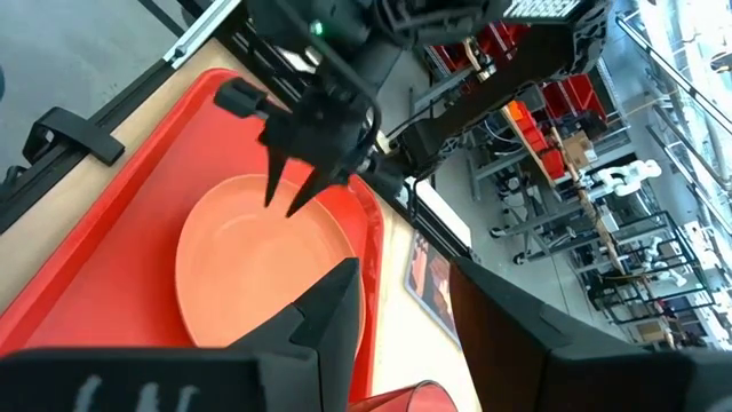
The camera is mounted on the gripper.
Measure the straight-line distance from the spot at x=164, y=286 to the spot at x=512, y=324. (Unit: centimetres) Close to 33.6 cm.
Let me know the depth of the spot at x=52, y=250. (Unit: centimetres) 27.4 cm from the camera.
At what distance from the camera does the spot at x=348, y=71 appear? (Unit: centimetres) 28.1 cm from the camera.
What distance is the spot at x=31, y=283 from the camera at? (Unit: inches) Close to 9.4 in.
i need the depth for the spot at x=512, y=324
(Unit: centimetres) It's about 6.8 cm away.
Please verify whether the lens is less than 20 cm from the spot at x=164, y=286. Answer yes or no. No.
